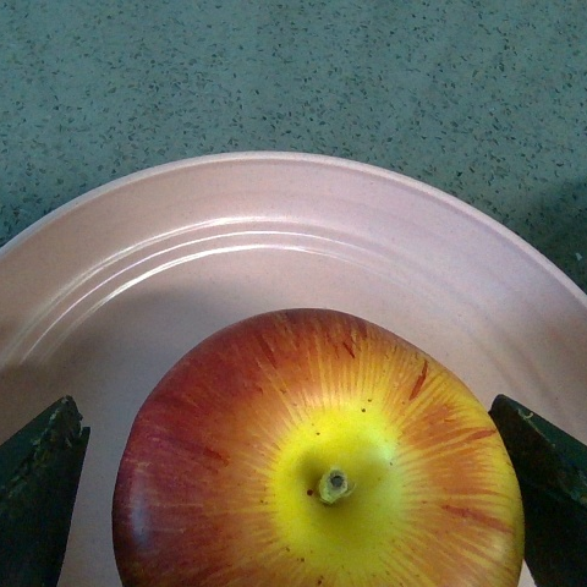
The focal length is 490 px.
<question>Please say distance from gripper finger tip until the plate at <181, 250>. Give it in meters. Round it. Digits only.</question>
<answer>0.06</answer>
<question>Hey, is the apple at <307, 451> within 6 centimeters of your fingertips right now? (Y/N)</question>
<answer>Y</answer>
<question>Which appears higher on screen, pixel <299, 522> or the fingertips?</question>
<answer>the fingertips</answer>
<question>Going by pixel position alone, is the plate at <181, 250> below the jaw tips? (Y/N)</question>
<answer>N</answer>
